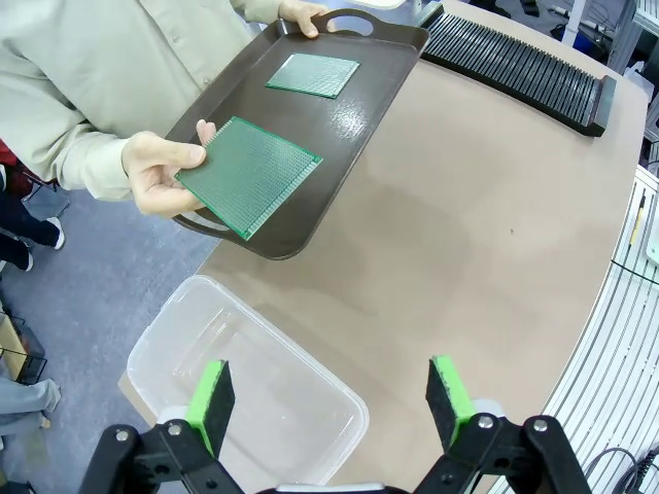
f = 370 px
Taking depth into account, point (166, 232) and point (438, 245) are 59.0 in apart.
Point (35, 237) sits 63.1 in from the camera.
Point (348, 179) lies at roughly 25.2 in from the camera.
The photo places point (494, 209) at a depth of 22.6 in.
